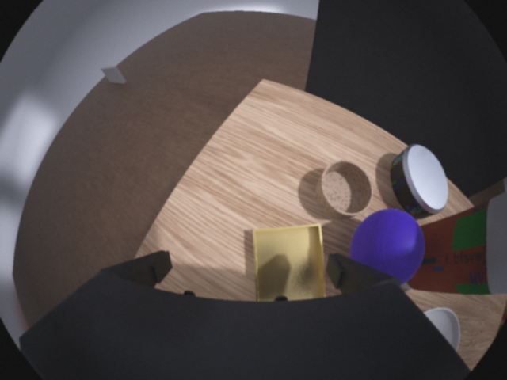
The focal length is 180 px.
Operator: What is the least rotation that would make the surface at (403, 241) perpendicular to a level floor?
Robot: 70°
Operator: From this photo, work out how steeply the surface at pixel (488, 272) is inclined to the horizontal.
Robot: 89°
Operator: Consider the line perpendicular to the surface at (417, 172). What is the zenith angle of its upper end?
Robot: 0°
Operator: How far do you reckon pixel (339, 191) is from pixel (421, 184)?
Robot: 0.095 metres
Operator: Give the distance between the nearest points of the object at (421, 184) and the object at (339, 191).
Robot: 0.043 metres
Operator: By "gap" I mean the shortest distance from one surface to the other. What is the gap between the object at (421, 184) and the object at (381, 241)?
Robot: 0.033 metres
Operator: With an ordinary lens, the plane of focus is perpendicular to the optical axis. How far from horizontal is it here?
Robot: 20°
